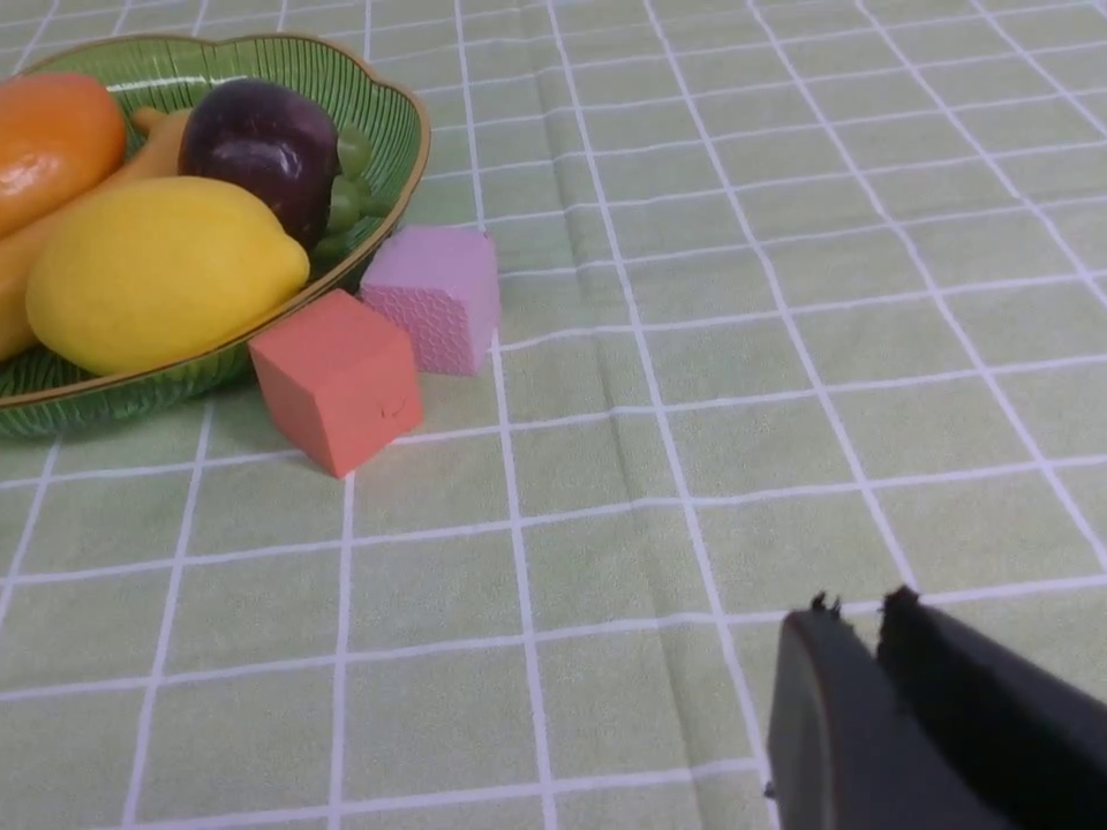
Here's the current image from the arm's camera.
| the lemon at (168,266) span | 8.1 centimeters |
